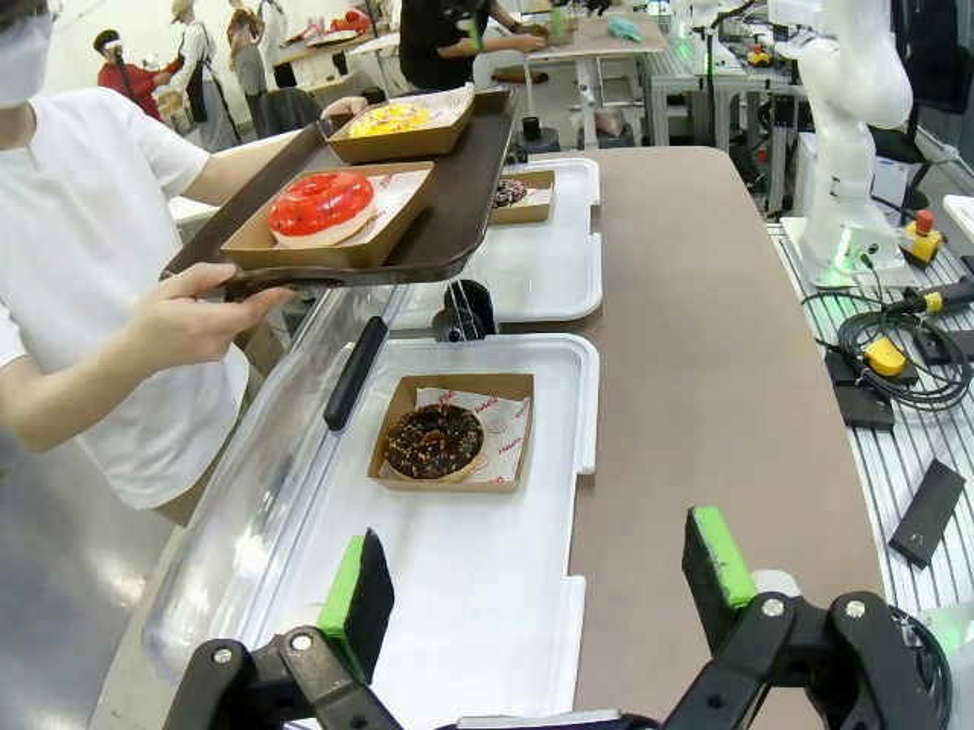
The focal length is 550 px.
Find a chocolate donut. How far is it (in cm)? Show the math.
Position in the image: (432, 441)
Edge pixels: (384, 441), (483, 441)
Size in pixels = 483 − 384 = 99 px
Physical size ≈ 9.3 cm
Depth = focal length × physical size ÷ size in pixels = 550 × 9.3 ÷ 99 = 51.7 cm
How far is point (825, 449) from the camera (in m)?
0.451
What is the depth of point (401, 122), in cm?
54.0
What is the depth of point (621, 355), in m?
0.591
